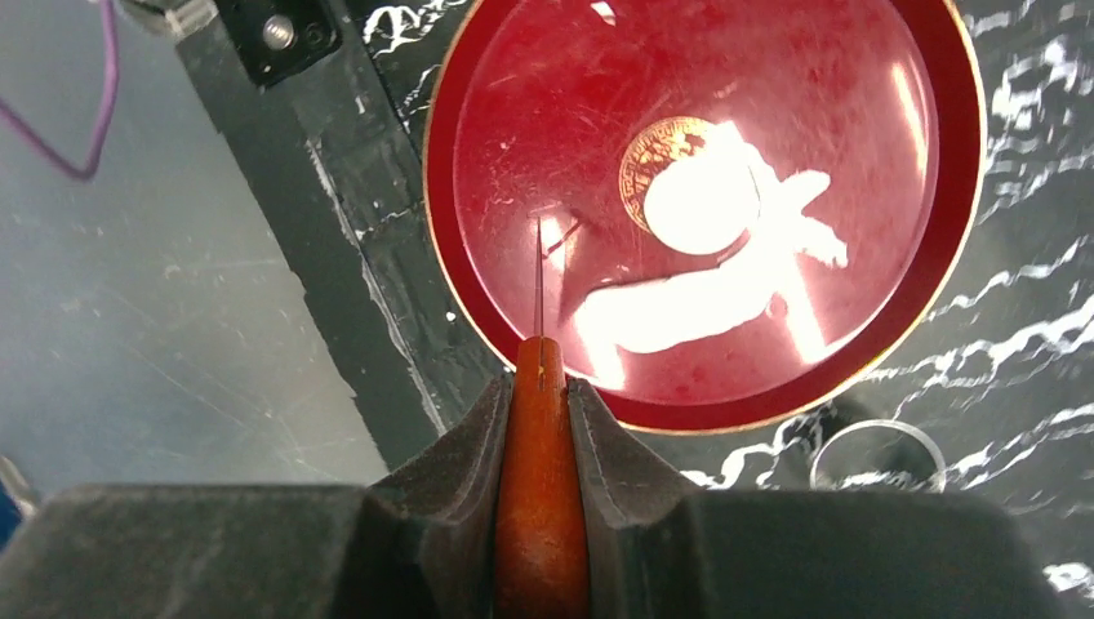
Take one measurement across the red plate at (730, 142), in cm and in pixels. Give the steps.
Real span: about 30.2 cm
Opposite edges: (430, 216), (970, 216)
Span in the image = 970 - 430 = 540 px
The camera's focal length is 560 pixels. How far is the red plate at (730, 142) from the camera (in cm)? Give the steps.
Distance = focal length * real span / span in the image = 560 * 30.2 / 540 = 31.3 cm
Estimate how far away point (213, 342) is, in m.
0.42
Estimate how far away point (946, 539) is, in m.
0.03
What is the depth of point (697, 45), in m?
0.32
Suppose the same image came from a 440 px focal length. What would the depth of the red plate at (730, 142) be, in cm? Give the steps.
Distance = focal length * real span / span in the image = 440 * 30.2 / 540 = 24.6 cm
